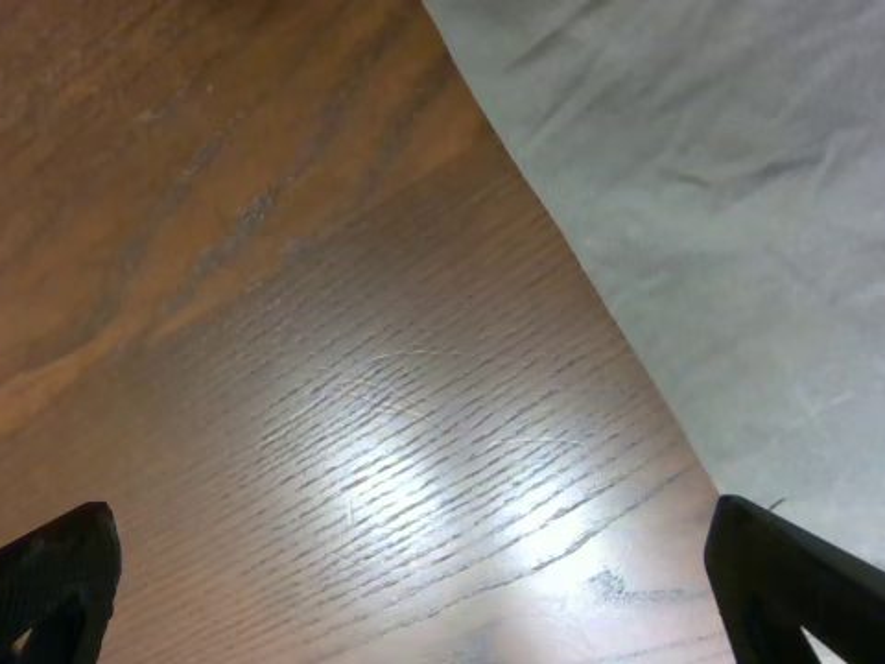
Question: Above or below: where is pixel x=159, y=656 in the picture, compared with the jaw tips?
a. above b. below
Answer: b

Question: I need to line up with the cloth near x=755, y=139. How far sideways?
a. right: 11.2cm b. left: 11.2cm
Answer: a

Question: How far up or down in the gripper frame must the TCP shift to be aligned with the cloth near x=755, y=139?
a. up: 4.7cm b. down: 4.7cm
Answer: a

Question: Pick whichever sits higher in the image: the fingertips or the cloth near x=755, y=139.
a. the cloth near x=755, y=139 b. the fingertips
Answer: a

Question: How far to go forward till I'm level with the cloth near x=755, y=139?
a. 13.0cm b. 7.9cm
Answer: a

